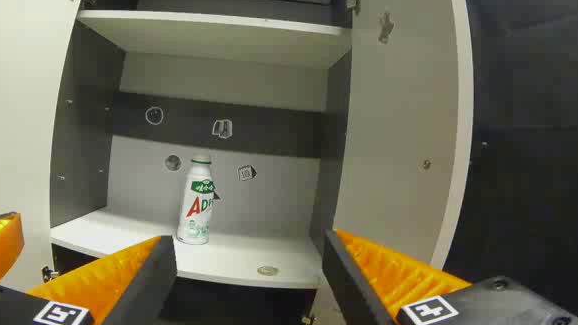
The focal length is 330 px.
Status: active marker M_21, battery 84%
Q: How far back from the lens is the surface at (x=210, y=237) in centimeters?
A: From the lens, the surface at (x=210, y=237) is about 63.4 cm away.
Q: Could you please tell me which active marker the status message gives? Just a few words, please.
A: The active marker is M_21.
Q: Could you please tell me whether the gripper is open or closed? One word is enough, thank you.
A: Open
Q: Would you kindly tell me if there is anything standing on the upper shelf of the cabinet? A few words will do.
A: No, it looks empty.
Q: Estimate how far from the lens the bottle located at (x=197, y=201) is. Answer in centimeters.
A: The distance between the lens and the bottle located at (x=197, y=201) is 55.6 cm.
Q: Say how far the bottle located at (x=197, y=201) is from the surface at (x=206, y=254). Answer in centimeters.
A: The actual distance between the bottle located at (x=197, y=201) and the surface at (x=206, y=254) is close to 11.3 cm.
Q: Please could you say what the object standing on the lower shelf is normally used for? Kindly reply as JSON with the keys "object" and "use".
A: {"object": "bottle", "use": "holding a drink or other liquid"}
